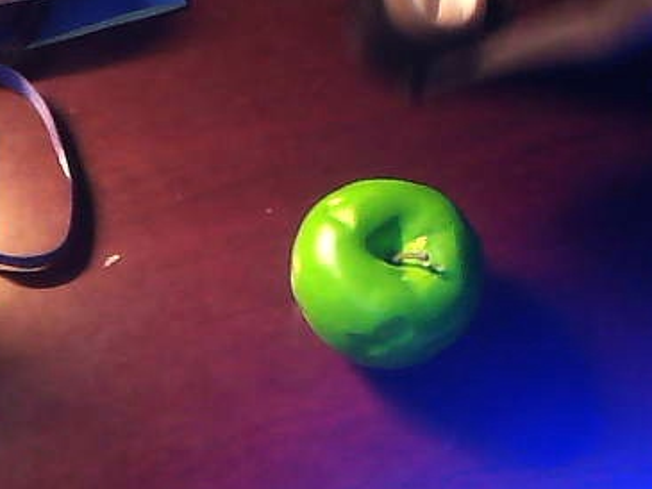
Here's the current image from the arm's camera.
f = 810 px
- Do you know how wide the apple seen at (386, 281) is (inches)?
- My estimate is 3.0 in.
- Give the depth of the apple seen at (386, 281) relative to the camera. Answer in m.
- I'd say 0.310 m.
